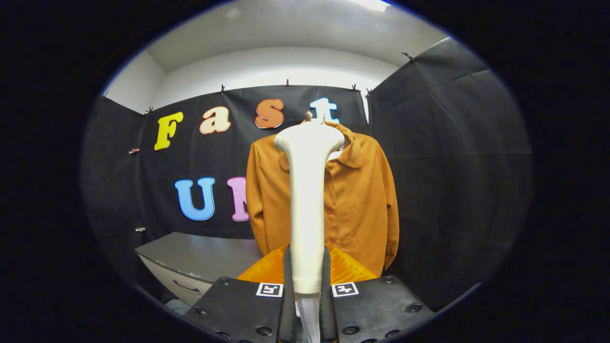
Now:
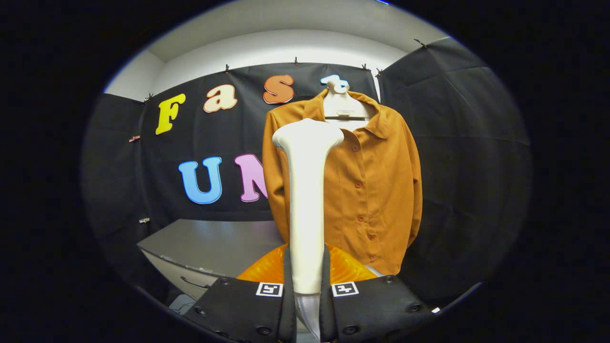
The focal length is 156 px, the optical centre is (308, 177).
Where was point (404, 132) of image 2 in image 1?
[379, 159]
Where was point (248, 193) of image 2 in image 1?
[238, 213]
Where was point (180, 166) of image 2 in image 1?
[176, 184]
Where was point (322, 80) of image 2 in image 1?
[310, 105]
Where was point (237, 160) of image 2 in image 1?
[229, 182]
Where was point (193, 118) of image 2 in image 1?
[189, 138]
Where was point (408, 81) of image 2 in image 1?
[394, 102]
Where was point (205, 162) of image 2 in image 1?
[199, 181]
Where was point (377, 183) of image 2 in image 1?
[349, 209]
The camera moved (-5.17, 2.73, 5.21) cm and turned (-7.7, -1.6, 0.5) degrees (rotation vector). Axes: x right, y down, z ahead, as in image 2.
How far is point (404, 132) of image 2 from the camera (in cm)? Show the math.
Match in image 1: (379, 159)
Lens distortion: too large to triangulate
Depth by eye: about 37.8 cm
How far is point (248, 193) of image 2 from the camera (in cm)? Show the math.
Match in image 1: (238, 213)
Lens distortion: too large to triangulate
Depth by eye: about 86.6 cm
